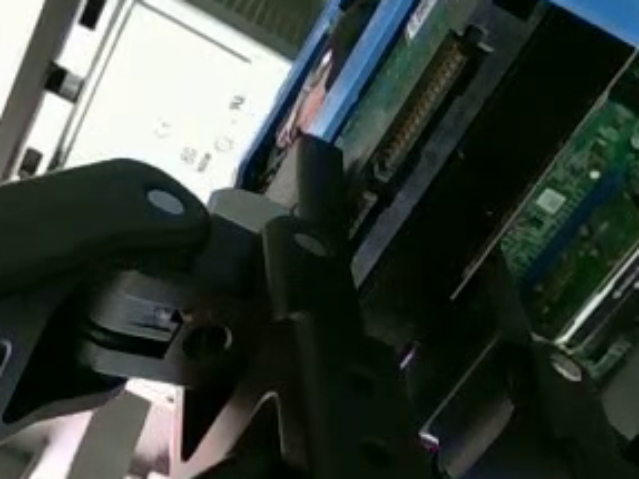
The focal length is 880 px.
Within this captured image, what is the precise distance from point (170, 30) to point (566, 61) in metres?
0.214

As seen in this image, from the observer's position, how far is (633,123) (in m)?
0.464

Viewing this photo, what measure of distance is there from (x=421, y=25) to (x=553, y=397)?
0.065 m

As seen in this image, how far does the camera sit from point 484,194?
0.132 meters

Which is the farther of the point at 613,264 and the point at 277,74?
the point at 613,264

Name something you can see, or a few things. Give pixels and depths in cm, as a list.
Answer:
- disk (468, 92): 12.8 cm

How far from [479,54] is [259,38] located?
20.0cm

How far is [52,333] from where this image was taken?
0.101 meters

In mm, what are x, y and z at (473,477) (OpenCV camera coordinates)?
(21, 33, 119)

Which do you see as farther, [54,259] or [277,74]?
[277,74]

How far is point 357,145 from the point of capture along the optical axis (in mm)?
148

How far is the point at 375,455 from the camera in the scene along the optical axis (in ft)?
0.269

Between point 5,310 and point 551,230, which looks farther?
point 551,230

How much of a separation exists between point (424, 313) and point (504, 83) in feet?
0.123

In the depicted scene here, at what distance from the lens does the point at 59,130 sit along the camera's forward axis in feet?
1.061

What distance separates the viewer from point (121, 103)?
0.327 m

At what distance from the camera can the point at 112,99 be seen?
326 mm

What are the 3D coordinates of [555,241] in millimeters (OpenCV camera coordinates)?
(132, 2, 494)
